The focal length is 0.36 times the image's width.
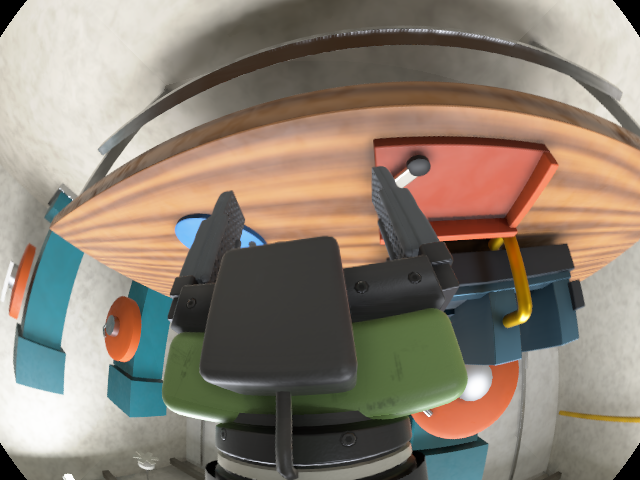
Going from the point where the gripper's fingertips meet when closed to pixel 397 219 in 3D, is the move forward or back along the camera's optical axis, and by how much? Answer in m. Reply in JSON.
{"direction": "back", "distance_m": 0.050}

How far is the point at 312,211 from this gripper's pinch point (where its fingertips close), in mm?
114

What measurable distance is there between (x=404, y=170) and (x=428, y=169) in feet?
0.065

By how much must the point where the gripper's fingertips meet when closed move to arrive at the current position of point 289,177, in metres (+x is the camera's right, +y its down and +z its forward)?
(-0.019, -0.030, 0.065)

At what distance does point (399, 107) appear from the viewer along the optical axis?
0.465 ft

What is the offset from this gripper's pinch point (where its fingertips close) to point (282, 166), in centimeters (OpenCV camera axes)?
(-2.4, -3.8, 5.2)

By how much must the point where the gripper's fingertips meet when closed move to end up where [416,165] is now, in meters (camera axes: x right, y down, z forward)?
(0.086, -0.026, 0.005)

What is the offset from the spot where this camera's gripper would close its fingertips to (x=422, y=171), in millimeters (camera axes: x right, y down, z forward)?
(93, -23, 9)

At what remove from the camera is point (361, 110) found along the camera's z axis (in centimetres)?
14.9

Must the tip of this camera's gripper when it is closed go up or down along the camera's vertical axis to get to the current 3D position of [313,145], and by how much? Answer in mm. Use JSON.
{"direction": "up", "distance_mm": 48}

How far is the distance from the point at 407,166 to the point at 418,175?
0.040 ft

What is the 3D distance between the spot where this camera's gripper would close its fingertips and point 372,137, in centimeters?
7.6

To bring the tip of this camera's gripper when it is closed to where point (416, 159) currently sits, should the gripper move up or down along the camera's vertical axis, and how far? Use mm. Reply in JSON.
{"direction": "up", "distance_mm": 30}

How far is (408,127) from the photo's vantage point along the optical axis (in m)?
0.156

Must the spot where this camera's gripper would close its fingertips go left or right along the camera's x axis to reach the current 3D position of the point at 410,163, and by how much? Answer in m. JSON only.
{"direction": "right", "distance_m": 0.082}

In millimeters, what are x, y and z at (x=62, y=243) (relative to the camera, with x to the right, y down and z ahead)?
(-3172, 43, 1505)

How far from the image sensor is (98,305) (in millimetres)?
2819

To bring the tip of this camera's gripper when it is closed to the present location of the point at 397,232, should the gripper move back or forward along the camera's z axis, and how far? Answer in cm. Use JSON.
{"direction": "back", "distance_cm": 5.4}

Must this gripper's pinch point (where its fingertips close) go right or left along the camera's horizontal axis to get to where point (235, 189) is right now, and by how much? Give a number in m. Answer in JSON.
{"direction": "left", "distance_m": 0.083}

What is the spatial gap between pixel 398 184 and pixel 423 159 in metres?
0.033
